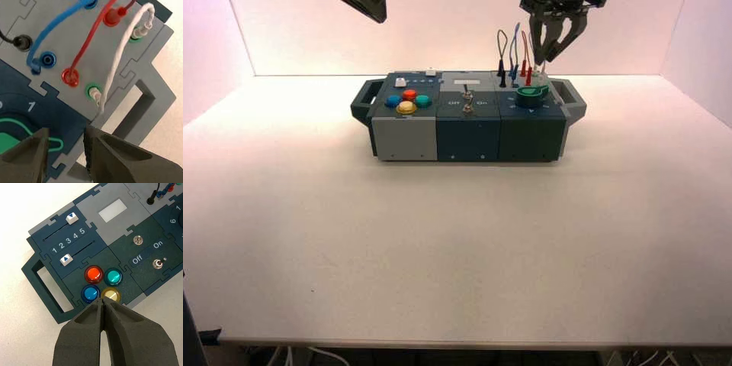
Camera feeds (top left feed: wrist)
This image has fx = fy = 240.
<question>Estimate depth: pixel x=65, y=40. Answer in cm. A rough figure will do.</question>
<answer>19 cm from the camera.</answer>
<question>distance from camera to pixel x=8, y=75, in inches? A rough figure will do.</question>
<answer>The camera is 7 in from pixel x=8, y=75.</answer>
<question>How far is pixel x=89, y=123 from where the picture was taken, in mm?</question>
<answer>That's 203 mm.</answer>
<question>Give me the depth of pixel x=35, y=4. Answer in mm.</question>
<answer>It's roughly 179 mm from the lens.</answer>
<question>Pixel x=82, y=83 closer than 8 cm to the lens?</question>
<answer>No</answer>
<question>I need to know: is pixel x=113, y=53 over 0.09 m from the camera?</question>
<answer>Yes</answer>
